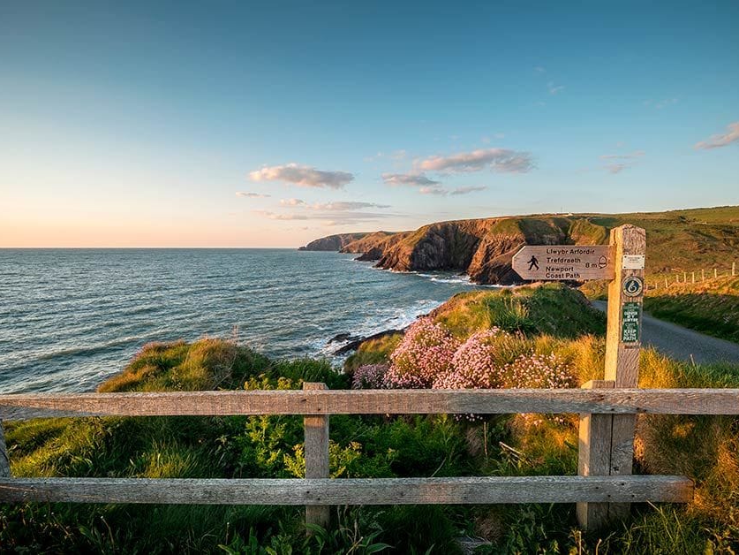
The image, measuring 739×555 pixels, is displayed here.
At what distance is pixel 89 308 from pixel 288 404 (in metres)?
43.9

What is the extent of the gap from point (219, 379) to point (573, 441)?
739 centimetres

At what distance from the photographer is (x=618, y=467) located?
3.24 meters

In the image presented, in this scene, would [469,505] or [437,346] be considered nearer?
[469,505]

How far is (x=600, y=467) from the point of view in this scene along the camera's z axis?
3.22 m

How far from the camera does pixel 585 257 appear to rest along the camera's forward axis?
136 inches

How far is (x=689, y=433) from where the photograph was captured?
11.6 feet

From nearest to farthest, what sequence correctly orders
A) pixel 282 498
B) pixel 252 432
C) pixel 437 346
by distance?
1. pixel 282 498
2. pixel 252 432
3. pixel 437 346

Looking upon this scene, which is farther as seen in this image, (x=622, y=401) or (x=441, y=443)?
(x=441, y=443)

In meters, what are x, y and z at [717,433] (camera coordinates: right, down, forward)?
(3.24, 1.46, 3.29)

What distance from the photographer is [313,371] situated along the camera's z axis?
29.5 ft

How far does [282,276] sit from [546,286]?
6690 centimetres

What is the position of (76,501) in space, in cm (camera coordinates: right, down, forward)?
(-250, 191, 303)

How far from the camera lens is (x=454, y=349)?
8.36m

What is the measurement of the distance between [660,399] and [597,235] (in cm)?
8597

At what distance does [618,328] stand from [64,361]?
2678 cm

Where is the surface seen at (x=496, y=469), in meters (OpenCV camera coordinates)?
(1.62, 2.45, 4.51)

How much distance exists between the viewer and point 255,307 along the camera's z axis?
40483 mm

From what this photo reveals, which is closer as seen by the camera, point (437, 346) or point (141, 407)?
point (141, 407)

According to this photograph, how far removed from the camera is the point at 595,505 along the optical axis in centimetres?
320

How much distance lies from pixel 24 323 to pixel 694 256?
79.1 meters

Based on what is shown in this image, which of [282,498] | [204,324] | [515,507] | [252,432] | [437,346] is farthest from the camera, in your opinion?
[204,324]

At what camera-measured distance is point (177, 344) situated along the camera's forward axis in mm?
13016
